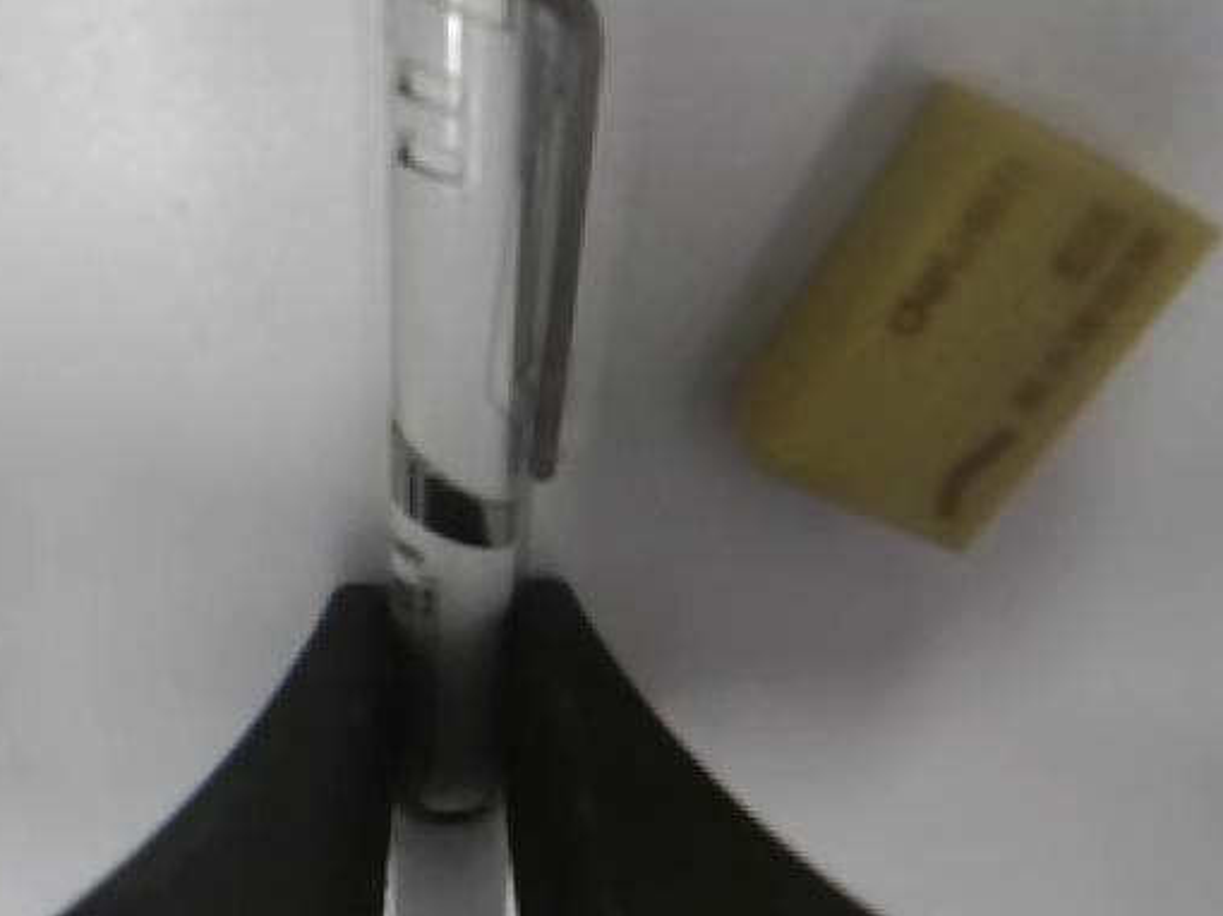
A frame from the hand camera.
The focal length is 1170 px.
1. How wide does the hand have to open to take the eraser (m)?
About 0.022 m.
